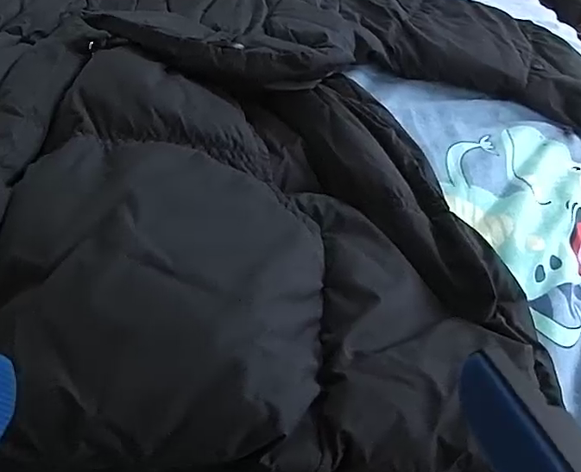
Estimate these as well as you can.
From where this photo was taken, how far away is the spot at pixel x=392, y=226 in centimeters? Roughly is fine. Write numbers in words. thirty centimetres
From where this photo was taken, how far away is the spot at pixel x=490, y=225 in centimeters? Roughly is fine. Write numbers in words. thirty-seven centimetres
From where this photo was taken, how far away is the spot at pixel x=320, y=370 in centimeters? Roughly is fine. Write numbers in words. twenty-one centimetres
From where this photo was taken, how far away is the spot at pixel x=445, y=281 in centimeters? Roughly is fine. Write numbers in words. twenty-eight centimetres
